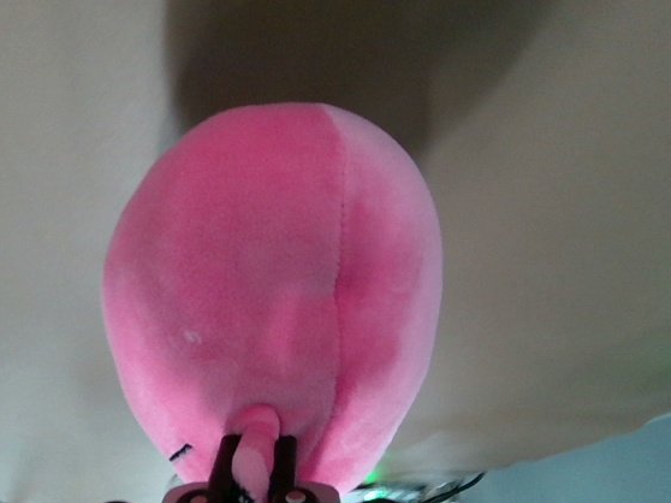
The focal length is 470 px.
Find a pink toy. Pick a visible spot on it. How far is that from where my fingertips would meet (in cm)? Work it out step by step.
Where the fingertips would meet: at (258, 460), depth ≈ 16.4 cm
Pink toy: at (271, 291), depth ≈ 17.1 cm
Forward = object depth - fingertip depth = 17.1 - 16.4 = 0.7 cm
Right of the fingertips ≈ 0.4 cm
Down from the fingertips ≈ -5.9 cm
Straight-line distance = sqrt(forward^2 + right^2 + down^2) = sqrt(0.7^2 + 0.4^2 + (-5.9)^2) = 6.0 cm
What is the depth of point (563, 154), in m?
0.27
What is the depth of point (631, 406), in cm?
67.6
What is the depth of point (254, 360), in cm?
16.6
